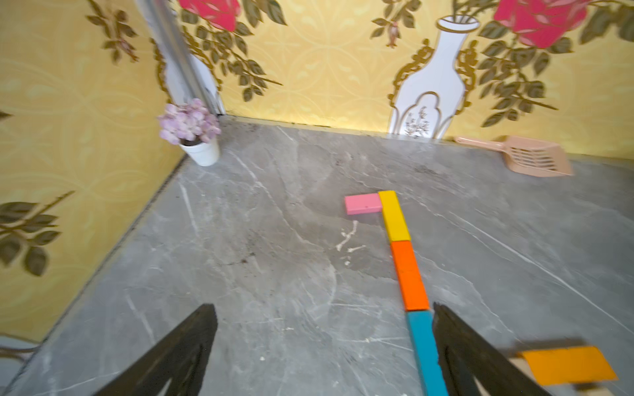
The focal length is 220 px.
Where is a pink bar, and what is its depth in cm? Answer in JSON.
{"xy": [360, 204], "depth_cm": 38.2}
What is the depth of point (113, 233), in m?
0.413
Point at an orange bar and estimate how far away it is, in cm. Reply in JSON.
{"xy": [412, 289], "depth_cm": 29.9}
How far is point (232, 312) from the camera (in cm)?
30.2
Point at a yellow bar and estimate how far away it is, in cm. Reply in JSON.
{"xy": [393, 215], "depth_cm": 36.8}
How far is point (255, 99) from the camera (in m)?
0.550
